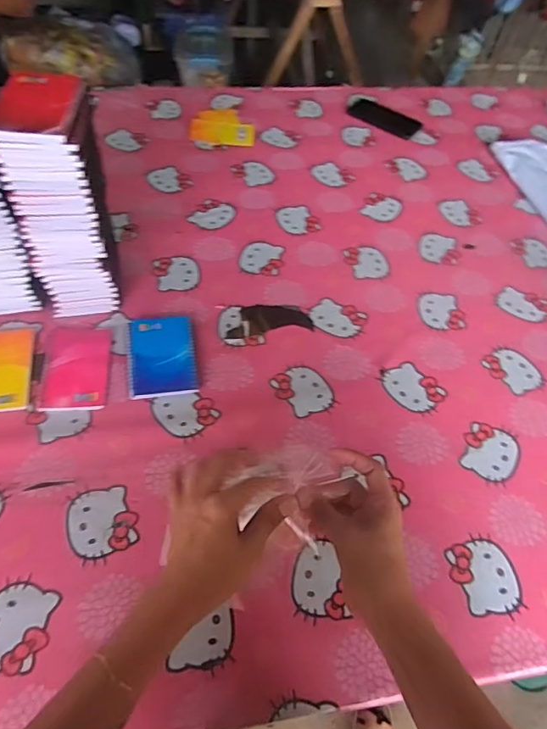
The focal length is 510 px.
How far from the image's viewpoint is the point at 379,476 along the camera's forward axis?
442mm

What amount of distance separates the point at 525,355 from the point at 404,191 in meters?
0.432

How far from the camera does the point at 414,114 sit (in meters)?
1.189

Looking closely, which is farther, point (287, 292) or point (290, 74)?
point (290, 74)

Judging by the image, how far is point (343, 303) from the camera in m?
0.811

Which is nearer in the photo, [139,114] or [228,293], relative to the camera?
[228,293]

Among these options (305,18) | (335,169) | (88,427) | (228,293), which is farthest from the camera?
(305,18)

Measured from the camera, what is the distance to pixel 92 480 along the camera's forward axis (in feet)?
1.970

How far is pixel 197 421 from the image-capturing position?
658mm

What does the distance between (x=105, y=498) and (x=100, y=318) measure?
281mm

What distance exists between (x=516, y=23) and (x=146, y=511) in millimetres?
1940

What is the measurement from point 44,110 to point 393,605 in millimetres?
598

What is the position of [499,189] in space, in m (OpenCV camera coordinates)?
(0.465, -0.361, 1.043)

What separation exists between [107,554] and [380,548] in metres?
0.309

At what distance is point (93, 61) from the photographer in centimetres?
216.2

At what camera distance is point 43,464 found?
61.0cm

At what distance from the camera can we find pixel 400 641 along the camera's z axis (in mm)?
389

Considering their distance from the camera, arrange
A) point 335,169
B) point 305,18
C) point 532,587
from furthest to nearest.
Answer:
point 305,18 → point 335,169 → point 532,587

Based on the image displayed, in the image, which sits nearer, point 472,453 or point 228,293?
point 472,453

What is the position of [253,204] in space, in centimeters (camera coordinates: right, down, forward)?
(-3.8, -30.1, 95.2)

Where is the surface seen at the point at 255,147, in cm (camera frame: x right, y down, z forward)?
(-3.8, -46.3, 107.7)

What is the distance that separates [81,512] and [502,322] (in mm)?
680

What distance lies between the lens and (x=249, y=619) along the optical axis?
526 mm
